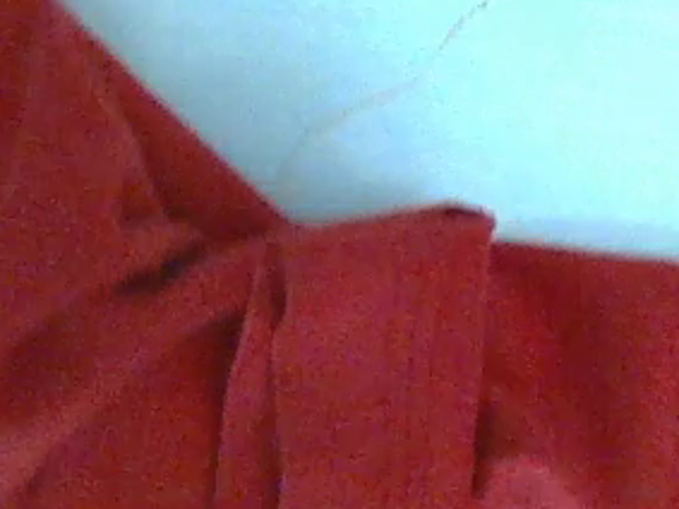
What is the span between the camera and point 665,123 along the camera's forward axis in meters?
0.18

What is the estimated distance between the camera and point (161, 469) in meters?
0.16

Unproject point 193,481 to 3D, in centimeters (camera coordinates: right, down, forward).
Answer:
(-2.5, 3.9, 16.3)

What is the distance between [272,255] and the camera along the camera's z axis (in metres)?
0.15

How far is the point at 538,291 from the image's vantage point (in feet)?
0.58

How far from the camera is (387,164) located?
18.0 cm

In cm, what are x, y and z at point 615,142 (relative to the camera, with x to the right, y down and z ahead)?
(5.4, -2.2, 18.4)

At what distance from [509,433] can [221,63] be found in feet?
0.28

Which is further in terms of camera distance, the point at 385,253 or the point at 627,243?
the point at 627,243

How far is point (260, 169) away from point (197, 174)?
0.02 metres

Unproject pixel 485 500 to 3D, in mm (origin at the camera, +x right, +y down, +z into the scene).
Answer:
(26, 44, 167)

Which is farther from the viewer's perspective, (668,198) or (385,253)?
(668,198)

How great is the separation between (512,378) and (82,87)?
0.295 ft

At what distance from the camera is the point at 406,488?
0.16 m

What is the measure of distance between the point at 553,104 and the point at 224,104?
62 mm

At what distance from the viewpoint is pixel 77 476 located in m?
0.16

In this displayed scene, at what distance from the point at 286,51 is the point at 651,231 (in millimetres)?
80

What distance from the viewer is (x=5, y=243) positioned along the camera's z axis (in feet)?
0.41

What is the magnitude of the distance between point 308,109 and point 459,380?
0.06 meters

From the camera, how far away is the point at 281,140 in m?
0.18
